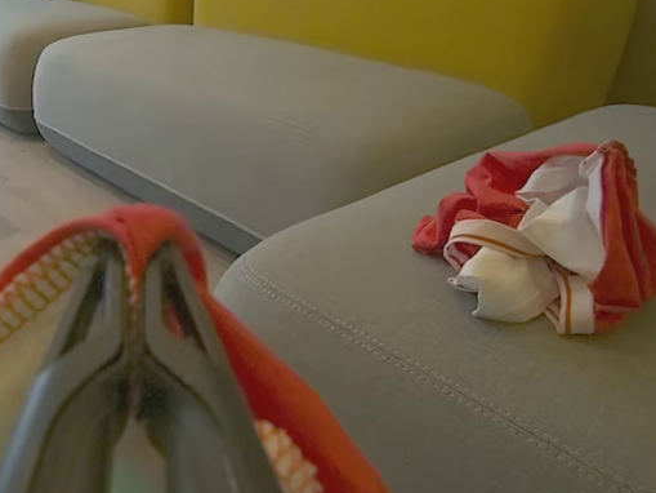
Prompt: Give me the range from the camera to the spot at pixel (391, 321). Use inches. Tell me briefly.
Response: Maybe 23.0 in.

Prompt: The spot at pixel (300, 83) — depth (inches)? Answer in a sentence.
Response: I'd say 48.8 in.

Prompt: Camera distance of the spot at pixel (410, 160) (inches)? Tell me briefly.
Response: 42.5 in or so.

Prompt: Say how far the spot at pixel (5, 17) is from the spot at pixel (300, 83). Use inches. Tell me briefly.
Response: About 42.8 in, straight-line.

